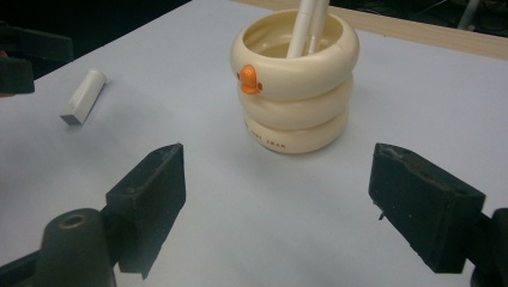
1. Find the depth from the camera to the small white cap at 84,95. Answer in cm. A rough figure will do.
33cm.
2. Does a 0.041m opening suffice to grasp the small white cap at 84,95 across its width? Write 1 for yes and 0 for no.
1
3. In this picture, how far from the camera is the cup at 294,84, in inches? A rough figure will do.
About 7in.
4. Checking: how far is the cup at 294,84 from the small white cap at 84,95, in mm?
It's about 288mm.
